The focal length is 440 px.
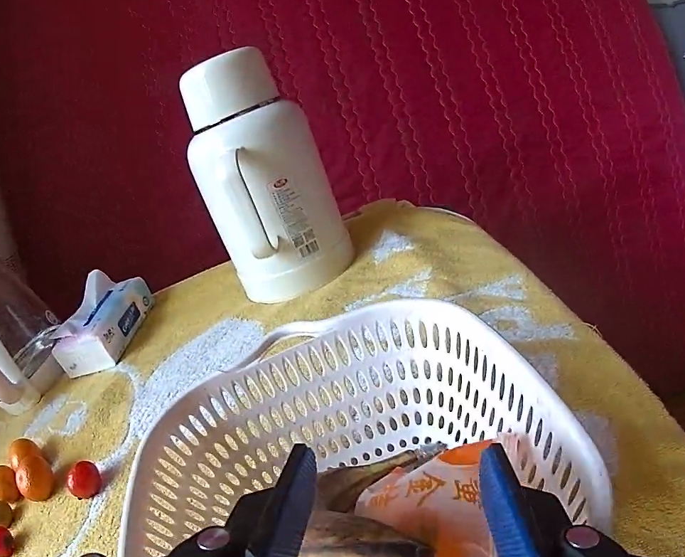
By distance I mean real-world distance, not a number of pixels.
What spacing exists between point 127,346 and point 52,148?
0.830m

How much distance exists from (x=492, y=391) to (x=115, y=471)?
0.942ft

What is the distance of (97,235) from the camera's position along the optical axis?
995 millimetres

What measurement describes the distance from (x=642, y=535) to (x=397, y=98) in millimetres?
886

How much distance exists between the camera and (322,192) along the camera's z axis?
1.401 feet

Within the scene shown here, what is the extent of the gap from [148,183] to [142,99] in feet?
0.677

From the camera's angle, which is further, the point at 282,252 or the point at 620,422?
the point at 282,252

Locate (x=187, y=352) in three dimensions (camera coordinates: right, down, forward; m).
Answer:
(-0.151, 0.067, 0.401)

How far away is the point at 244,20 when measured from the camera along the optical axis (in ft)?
2.815

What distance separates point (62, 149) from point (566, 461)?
4.038 feet

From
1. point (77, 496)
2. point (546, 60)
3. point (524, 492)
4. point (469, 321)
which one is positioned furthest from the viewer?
point (546, 60)

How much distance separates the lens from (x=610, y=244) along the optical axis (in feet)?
2.780

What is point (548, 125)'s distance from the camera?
82.6 cm

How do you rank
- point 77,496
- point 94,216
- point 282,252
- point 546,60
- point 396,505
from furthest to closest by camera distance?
point 94,216 > point 546,60 > point 282,252 > point 77,496 > point 396,505

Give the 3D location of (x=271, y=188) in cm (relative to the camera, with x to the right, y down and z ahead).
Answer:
(-6.4, -8.2, 38.7)

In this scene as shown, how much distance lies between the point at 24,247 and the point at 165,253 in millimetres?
508

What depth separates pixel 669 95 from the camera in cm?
76.6

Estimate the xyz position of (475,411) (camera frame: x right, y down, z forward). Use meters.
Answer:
(0.059, 0.059, 0.183)

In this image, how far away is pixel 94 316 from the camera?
1.528ft

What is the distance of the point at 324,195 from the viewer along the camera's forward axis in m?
0.427

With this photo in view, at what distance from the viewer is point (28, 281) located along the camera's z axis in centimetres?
105.1

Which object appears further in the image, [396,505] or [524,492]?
[396,505]

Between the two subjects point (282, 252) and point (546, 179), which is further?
point (546, 179)
